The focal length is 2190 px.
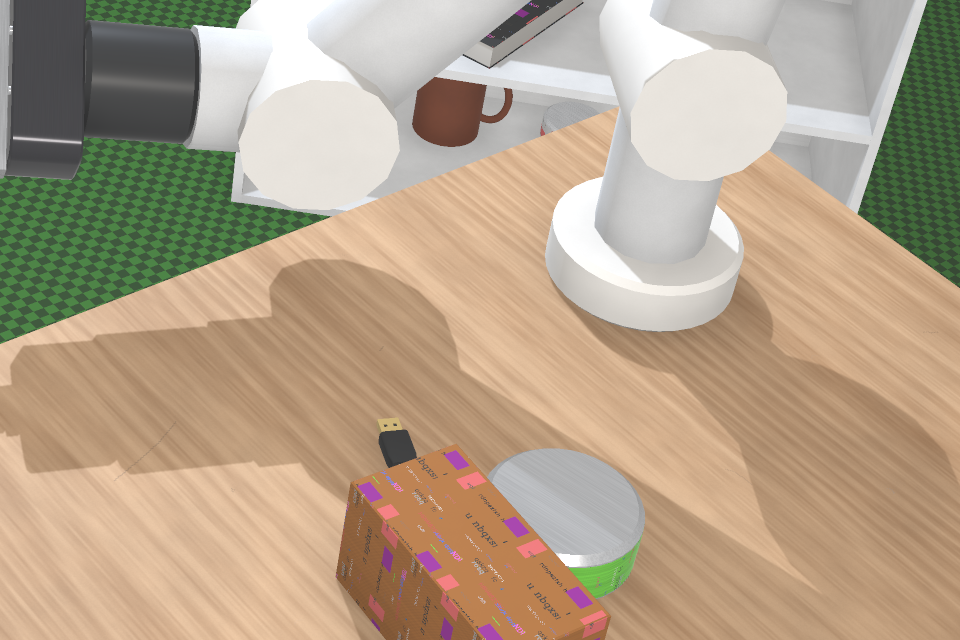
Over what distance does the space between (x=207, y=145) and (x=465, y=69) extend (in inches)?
55.71

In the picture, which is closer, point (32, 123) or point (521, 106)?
point (32, 123)

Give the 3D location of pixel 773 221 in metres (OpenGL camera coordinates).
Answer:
(0.187, 0.063, -1.396)

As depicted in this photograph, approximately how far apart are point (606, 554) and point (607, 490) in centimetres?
4.5

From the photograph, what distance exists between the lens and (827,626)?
112.8 cm

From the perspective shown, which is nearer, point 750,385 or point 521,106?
point 750,385

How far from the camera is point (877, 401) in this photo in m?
1.274

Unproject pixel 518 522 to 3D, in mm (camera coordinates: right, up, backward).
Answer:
(19, -97, -1054)

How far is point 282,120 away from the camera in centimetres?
118.8

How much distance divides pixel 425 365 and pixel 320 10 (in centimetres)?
20.8

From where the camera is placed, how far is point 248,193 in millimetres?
2735

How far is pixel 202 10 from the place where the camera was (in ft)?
10.049

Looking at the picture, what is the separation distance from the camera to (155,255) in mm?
2633

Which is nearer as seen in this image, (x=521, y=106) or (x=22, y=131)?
(x=22, y=131)

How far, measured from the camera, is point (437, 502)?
1.056 meters

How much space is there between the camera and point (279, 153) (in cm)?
120.2

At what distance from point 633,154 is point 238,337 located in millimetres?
247
